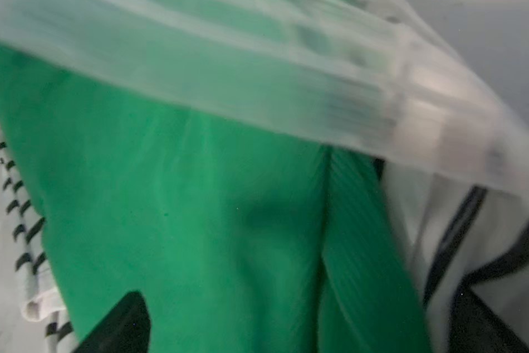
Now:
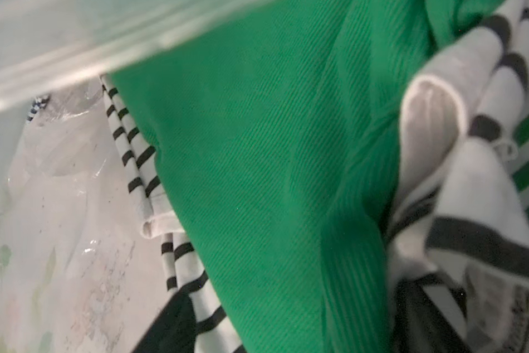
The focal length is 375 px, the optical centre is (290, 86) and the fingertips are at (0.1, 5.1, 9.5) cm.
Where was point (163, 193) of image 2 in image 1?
[48, 268]
